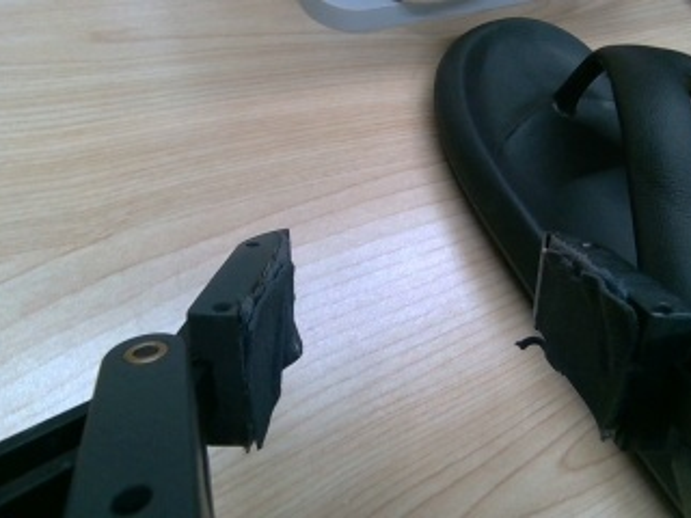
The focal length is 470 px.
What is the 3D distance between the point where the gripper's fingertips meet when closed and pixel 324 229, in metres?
0.072

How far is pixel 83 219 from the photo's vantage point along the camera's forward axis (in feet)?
0.529

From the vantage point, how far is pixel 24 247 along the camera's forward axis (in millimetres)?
153

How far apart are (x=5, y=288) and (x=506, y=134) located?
19.1 centimetres

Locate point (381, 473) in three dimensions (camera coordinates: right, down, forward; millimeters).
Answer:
(11, 66, 144)

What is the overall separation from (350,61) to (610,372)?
0.615 feet

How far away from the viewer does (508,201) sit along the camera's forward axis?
17.5 centimetres

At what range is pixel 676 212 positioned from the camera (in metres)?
0.149

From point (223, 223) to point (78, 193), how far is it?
0.161ft

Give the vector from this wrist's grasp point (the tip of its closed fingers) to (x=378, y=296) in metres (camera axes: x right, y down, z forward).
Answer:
(-0.003, 0.012, 0.060)

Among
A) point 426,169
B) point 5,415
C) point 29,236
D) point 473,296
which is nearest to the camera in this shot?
point 5,415

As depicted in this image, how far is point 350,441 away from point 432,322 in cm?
5.1

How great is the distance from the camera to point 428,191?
0.197 m

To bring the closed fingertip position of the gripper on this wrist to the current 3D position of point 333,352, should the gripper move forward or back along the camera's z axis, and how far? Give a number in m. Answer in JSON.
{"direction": "forward", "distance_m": 0.047}

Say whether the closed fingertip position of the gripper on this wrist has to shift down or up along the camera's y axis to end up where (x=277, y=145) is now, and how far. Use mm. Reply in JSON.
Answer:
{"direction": "up", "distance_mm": 48}

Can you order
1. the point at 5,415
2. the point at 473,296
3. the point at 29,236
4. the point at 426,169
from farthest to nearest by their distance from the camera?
the point at 426,169 > the point at 473,296 > the point at 29,236 > the point at 5,415

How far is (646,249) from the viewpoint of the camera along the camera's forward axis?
0.496ft

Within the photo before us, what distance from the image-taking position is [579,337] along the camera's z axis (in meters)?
0.087

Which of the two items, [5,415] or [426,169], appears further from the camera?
[426,169]

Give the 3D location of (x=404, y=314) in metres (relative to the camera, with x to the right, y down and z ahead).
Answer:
(0.022, 0.020, 0.170)

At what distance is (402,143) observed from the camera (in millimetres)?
206

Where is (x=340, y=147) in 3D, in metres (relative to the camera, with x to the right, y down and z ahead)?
(-0.002, -0.047, 0.197)

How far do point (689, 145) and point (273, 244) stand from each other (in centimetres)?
14.9

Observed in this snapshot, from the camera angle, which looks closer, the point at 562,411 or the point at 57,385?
the point at 57,385

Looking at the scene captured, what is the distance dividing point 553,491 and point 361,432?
68mm

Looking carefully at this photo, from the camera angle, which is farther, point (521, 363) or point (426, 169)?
point (426, 169)

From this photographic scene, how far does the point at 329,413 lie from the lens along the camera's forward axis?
14.9 centimetres
